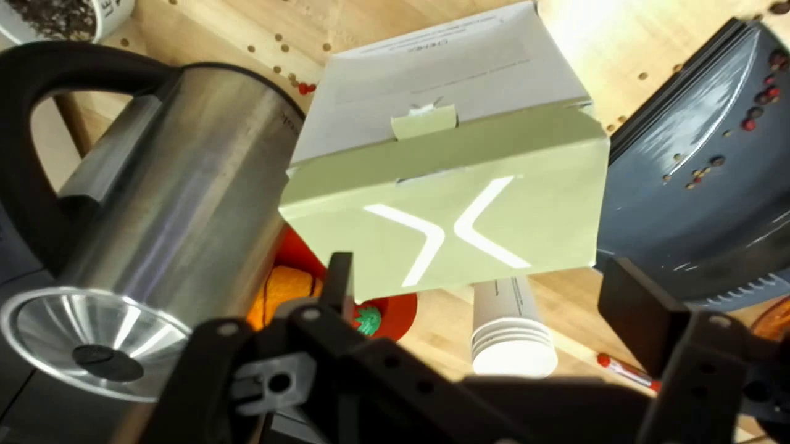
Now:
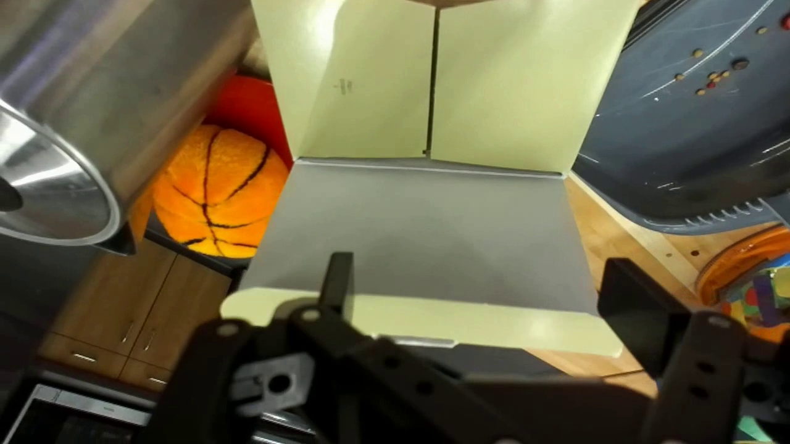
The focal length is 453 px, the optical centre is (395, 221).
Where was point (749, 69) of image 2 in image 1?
[727, 164]
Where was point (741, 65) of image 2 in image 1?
[719, 162]
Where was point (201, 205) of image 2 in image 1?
hidden
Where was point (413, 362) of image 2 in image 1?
on the gripper
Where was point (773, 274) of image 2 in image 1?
out of view
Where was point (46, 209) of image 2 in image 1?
[154, 374]
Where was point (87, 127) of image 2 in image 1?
[190, 307]
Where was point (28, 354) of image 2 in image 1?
out of view
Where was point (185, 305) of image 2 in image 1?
hidden
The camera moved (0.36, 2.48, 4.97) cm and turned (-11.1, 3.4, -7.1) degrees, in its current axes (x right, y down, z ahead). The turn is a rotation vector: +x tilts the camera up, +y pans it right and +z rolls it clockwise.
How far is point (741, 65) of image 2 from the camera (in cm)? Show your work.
Match in image 1: (719, 162)
Lens distortion: small
Corrected for the turn = (719, 162) rotated by (11.1, -3.4, 7.1) degrees = (701, 113)
Disparity in y = 113 - 65 = 48 px
Pixels from centre = 113 - 221 = -108 px
Depth = (focal length * move down - pixels from centre * move ahead) / disparity = (453 * 2.48 - (-108) * 4.97) / 48 = (1123.44 - (-536.76)) / 48 = 1660.2 / 48 = 34.6 cm
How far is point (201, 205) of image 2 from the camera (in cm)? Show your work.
Match in image 1: hidden, so can't triangulate
Depth by eye ≈ 41.1 cm
